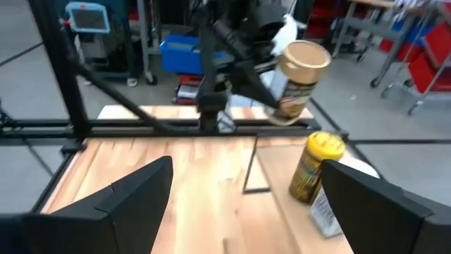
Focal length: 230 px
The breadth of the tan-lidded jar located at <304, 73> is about 5.6 cm.
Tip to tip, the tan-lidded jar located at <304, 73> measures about 12.3 cm.
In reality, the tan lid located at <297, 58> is 5.4 cm wide.
